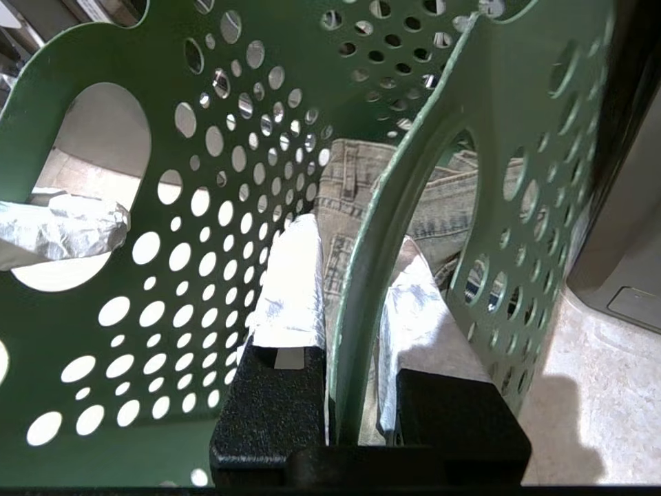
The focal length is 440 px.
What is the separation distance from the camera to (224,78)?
10.19 inches

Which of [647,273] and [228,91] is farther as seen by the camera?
[647,273]

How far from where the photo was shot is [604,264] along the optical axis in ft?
1.731

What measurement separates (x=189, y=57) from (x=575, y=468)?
66.2 centimetres

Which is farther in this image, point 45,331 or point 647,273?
point 647,273

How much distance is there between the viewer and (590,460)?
0.593 meters

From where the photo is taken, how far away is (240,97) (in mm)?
276

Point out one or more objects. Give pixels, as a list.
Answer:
- jeans (359, 179)

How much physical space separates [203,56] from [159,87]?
3.4 cm

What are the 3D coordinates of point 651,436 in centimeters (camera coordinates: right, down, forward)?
(41.1, 24.2, 59.1)

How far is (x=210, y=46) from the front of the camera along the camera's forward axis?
0.245 m

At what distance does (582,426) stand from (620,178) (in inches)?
14.87

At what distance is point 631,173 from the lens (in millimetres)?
393

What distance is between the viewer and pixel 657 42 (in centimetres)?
29.9

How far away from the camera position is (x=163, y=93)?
227 millimetres

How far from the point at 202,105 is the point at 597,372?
25.18 inches

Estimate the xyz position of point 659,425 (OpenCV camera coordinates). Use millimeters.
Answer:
(423, 229, 594)
